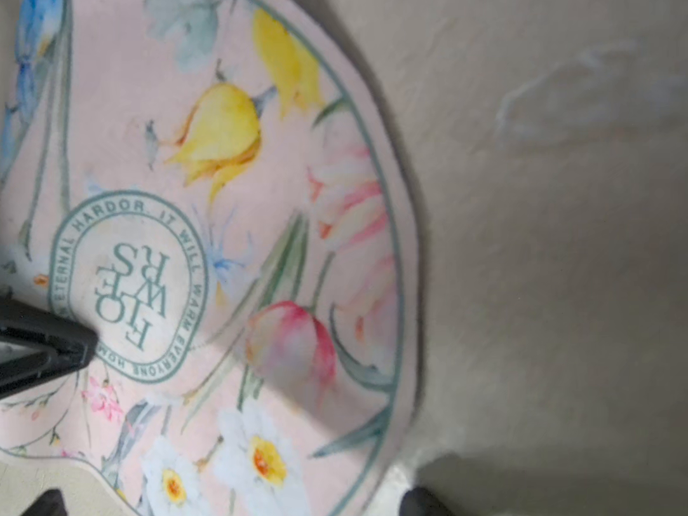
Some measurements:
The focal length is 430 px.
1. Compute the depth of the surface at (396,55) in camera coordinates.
Close to 94 millimetres.
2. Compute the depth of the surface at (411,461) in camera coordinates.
Close to 104 millimetres.
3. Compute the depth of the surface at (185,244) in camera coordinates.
Close to 115 millimetres.
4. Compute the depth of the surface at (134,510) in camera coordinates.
Close to 147 millimetres.
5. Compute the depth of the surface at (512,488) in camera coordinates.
Close to 96 millimetres.
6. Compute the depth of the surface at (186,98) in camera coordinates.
Close to 105 millimetres.
